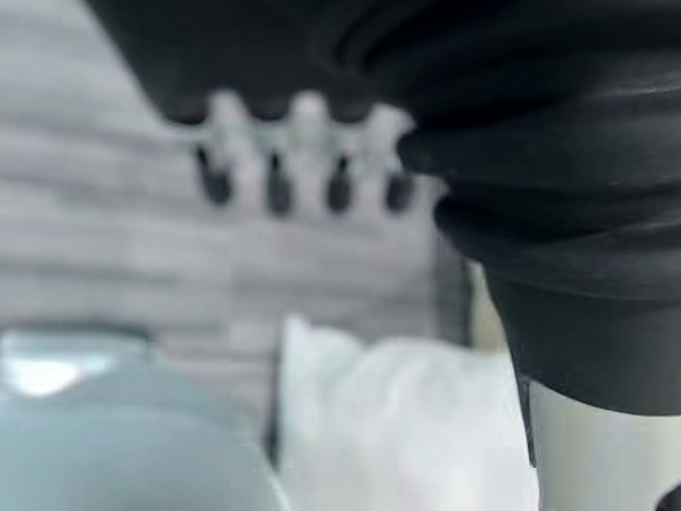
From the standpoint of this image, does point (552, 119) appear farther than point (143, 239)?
No

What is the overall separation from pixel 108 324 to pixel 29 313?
10.0 centimetres

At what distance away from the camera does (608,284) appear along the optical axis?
0.07 metres

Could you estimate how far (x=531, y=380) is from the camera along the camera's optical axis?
0.11 metres

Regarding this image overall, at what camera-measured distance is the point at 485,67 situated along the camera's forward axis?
0.217 ft

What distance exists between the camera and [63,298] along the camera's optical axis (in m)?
0.57

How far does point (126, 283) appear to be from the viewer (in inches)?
23.50

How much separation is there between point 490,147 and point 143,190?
0.66m

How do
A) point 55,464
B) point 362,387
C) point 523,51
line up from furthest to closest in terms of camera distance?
1. point 362,387
2. point 55,464
3. point 523,51

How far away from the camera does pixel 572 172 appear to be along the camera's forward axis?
2.49 inches

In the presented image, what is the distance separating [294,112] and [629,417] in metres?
0.11

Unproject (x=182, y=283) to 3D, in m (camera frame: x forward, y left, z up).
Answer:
(0.621, 0.244, -0.044)

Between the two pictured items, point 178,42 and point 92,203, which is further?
point 92,203

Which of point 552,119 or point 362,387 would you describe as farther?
point 362,387

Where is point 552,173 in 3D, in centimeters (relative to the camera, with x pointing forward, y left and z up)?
(6.5, -3.2, 1.2)

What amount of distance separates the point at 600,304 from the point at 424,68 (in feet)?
0.19

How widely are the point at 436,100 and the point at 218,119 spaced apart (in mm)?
61

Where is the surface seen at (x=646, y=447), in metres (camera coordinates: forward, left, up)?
(0.095, -0.070, -0.044)

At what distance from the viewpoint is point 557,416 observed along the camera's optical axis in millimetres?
104

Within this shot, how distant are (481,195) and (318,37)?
0.139 feet

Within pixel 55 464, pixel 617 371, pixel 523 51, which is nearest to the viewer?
pixel 523 51

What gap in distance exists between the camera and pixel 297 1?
0.07 meters

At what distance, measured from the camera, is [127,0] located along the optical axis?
7.1 cm
